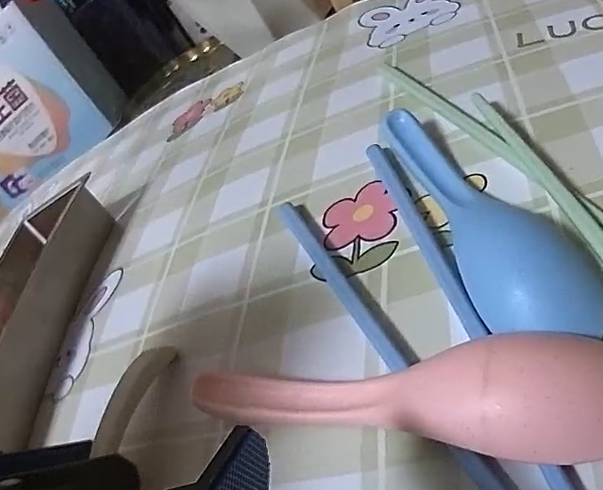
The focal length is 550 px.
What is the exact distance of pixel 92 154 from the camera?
0.578m

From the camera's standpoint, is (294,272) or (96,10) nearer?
(294,272)

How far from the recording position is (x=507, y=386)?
122 millimetres

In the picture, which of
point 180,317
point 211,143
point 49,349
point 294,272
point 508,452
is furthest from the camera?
point 211,143

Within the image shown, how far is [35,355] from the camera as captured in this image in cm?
29.4

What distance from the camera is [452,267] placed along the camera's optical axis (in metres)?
0.181

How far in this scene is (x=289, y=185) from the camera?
28.1 cm

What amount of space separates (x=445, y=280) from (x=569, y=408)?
7.1 cm

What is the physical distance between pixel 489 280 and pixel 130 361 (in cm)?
18.0

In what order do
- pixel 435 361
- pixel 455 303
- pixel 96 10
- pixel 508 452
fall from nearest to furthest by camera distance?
pixel 508 452 < pixel 435 361 < pixel 455 303 < pixel 96 10

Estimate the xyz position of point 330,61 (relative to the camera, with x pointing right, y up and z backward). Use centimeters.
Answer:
(1.6, 13.0, -37.7)

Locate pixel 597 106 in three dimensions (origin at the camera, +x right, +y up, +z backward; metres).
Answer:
(0.120, 0.061, -0.202)

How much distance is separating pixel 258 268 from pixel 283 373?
64 mm

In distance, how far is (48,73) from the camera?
0.628 meters

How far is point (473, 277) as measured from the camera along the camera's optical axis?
159mm

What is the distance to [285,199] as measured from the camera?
0.275m

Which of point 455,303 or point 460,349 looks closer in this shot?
point 460,349

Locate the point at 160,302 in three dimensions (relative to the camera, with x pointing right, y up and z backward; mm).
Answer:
(-73, -28, -276)

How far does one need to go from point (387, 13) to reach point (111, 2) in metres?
0.470

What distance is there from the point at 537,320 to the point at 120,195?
1.182 feet

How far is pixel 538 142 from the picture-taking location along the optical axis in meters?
0.205

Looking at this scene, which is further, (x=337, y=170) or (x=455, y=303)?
(x=337, y=170)

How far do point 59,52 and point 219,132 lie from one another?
38.1 centimetres
